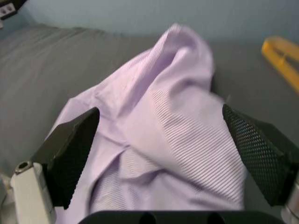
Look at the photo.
Pixel (201, 18) vs pixel (244, 106): is the first one nearer the camera? Return a boolean.
false
From this vantage point, how far off is pixel (209, 19) in cm?
The range from the camera to pixel (209, 19) is 51.1 cm.
How far is pixel (253, 11) from where the picture was taken in cm?
Relative to the camera, pixel (253, 11) sits at a depth of 44.8 cm.
Give me the range from the camera to pixel (284, 22). Use cm.
The camera sees pixel (284, 22) at a depth of 43.1 cm.
